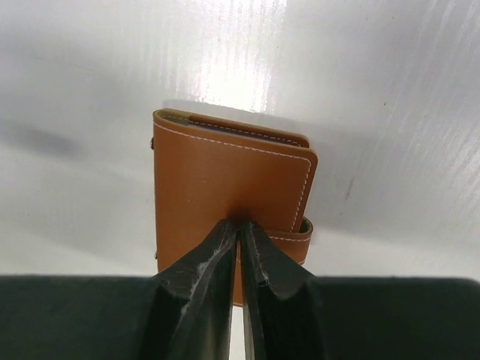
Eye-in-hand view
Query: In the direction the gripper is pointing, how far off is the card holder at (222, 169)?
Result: 1.7 centimeters
